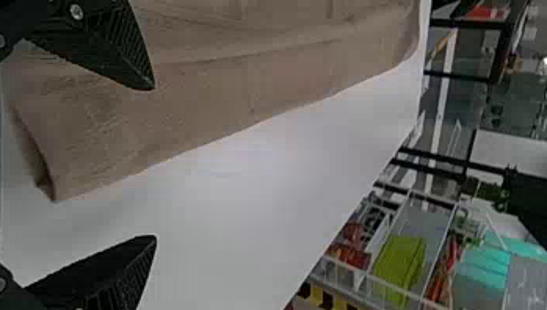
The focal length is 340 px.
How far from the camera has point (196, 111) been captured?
0.351 metres

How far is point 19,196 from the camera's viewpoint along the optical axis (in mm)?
253

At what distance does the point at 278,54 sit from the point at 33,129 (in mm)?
289

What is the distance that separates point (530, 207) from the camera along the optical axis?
1.992 m

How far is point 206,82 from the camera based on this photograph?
35.5 centimetres

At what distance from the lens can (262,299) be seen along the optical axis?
55.3 centimetres

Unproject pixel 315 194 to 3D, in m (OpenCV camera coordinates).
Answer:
(0.079, 0.075, 0.632)

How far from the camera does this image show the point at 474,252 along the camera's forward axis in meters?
2.347

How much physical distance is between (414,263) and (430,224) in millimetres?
849

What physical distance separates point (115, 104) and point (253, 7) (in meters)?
0.193

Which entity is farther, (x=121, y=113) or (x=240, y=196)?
(x=240, y=196)

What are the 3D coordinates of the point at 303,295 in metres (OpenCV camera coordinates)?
(0.221, 1.039, 2.489)

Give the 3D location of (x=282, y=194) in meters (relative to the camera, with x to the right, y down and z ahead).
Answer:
(0.015, 0.063, 0.540)

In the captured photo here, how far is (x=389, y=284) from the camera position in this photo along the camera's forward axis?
1.633m

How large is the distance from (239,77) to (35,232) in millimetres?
243

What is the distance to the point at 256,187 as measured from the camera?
0.479m

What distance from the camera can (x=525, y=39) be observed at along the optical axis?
2322 millimetres

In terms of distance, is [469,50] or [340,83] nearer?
[340,83]

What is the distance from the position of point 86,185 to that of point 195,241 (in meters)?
0.163

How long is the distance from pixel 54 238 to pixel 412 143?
478.4 cm

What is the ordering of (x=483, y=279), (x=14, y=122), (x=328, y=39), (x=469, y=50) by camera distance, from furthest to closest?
(x=469, y=50), (x=483, y=279), (x=328, y=39), (x=14, y=122)

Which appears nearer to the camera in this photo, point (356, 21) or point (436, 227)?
point (356, 21)

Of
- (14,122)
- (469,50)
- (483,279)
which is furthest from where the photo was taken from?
(469,50)
